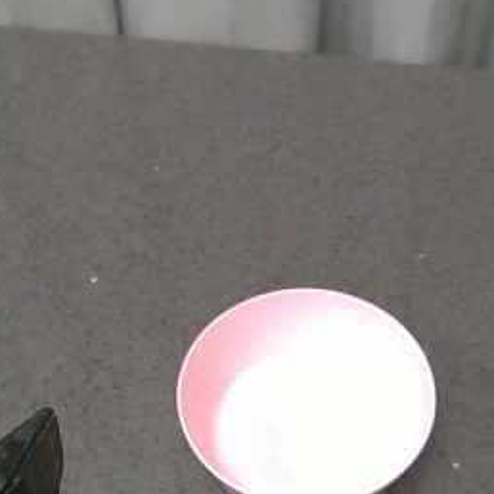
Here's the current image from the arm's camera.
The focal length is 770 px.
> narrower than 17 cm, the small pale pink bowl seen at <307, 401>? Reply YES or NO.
YES
